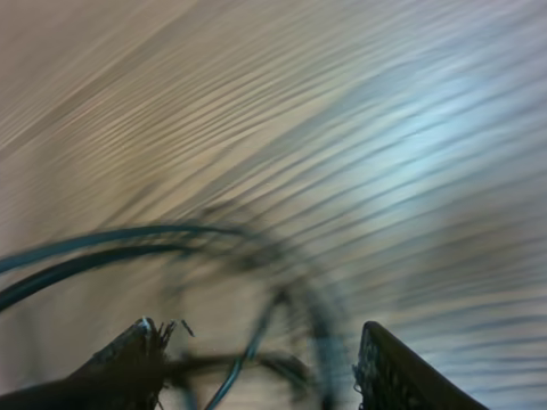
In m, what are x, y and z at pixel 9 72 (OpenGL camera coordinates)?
(-0.232, 0.117, -0.318)

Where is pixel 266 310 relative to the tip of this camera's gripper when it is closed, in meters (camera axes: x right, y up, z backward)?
(-0.003, -0.029, -0.128)

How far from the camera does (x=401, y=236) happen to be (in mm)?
190

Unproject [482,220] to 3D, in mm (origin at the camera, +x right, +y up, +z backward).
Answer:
(98, -7, -175)

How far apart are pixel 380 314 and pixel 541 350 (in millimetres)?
71

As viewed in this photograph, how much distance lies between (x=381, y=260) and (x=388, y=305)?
0.024 meters

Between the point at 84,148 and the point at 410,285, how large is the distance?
0.818ft

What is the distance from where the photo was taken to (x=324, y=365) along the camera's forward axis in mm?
209

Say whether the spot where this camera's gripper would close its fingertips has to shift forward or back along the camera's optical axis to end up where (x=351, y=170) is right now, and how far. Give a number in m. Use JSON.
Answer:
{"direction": "forward", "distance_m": 0.104}

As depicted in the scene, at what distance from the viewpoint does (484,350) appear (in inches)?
6.94

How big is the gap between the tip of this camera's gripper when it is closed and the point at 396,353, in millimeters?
34

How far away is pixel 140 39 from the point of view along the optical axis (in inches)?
10.04

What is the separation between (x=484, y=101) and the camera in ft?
0.566

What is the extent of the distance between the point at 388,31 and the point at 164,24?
14.8cm

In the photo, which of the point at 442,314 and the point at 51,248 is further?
the point at 51,248

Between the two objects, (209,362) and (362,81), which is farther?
(209,362)

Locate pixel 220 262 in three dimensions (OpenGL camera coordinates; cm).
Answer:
(-3.4, -3.6, -23.4)

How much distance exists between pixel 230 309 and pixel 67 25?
25.3cm

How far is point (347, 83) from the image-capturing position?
198mm

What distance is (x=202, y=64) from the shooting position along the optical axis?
0.771 ft

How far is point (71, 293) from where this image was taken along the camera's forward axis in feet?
0.962

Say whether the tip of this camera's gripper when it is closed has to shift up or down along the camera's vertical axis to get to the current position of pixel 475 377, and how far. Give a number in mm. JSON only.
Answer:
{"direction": "down", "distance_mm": 49}

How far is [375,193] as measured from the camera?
0.194m

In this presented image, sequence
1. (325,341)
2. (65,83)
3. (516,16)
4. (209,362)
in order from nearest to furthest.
(516,16) < (325,341) < (209,362) < (65,83)

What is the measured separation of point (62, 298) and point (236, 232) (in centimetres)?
17.6

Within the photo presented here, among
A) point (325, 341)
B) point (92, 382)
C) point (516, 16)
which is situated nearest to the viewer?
point (92, 382)

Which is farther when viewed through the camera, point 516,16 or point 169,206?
point 169,206
